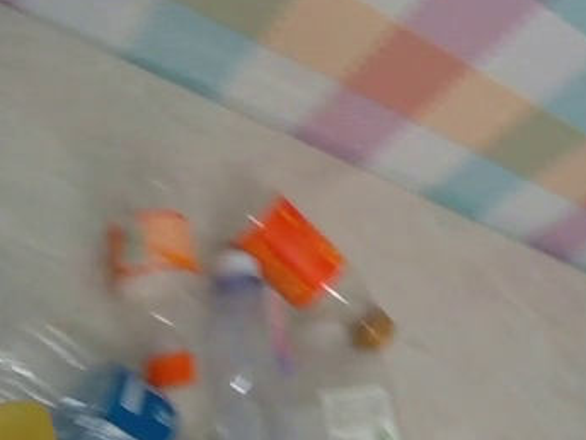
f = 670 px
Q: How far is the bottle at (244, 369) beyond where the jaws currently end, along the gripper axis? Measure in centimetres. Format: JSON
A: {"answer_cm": 28.3}
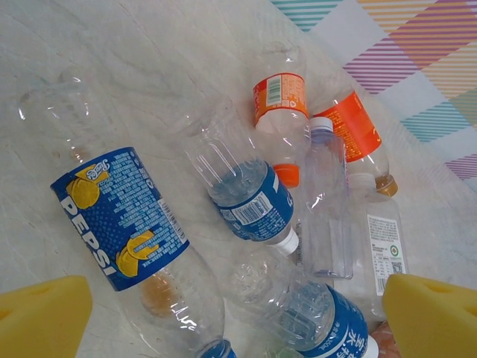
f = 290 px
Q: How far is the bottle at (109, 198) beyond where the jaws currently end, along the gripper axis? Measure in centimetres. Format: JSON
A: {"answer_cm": 8.1}
